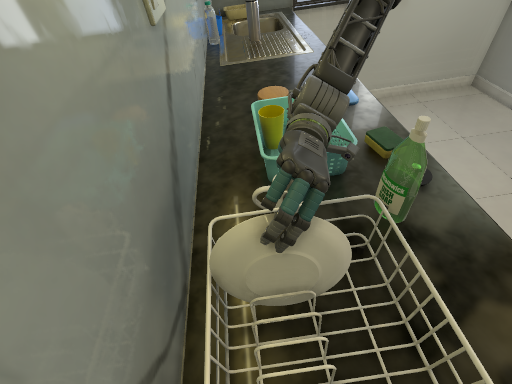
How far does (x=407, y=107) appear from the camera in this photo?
2454 mm

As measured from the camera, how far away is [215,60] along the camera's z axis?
1.351 m

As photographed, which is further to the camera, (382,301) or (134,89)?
(382,301)

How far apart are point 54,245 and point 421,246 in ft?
1.854

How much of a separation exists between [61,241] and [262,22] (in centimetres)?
214.6

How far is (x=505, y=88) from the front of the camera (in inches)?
90.75

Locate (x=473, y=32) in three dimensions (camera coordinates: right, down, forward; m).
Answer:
(1.889, -1.385, 2.293)

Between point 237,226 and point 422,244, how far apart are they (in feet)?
1.300

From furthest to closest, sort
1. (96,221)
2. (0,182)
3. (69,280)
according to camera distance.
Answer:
(96,221) > (69,280) > (0,182)

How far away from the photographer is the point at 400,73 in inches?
97.67

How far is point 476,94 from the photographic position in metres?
2.494

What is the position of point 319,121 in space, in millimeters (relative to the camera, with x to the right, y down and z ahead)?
(84, -93, 348)

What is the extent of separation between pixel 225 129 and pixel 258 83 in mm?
354

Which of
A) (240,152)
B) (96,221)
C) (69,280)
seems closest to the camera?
(69,280)

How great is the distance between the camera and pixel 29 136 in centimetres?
18.3

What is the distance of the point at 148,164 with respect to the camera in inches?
15.36

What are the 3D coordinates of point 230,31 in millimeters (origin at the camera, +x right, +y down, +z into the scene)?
(-167, -1051, 1729)

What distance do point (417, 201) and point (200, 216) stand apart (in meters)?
0.490

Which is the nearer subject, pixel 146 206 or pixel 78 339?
pixel 78 339

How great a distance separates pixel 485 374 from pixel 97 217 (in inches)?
16.19

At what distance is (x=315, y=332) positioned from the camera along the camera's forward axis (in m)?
0.420

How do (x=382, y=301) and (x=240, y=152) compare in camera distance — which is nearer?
(x=382, y=301)

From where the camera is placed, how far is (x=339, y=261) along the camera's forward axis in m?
0.352
